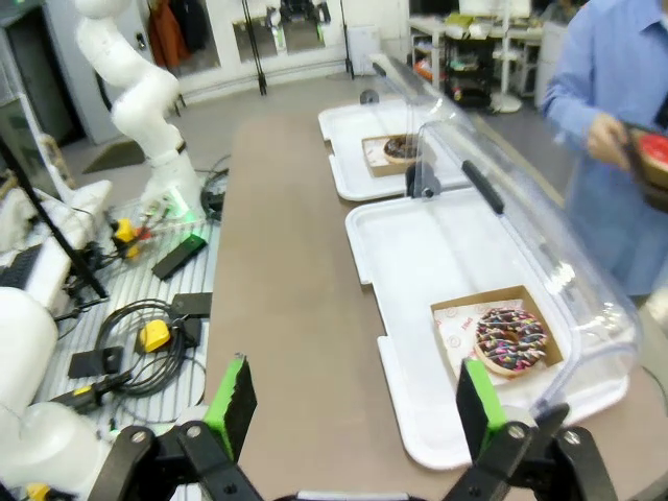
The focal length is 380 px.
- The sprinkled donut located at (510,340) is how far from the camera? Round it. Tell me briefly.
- Somewhere near 0.4m.
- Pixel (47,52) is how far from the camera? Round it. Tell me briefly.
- Somewhere near 3.2m.
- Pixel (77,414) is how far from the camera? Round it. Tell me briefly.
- Somewhere near 0.4m.
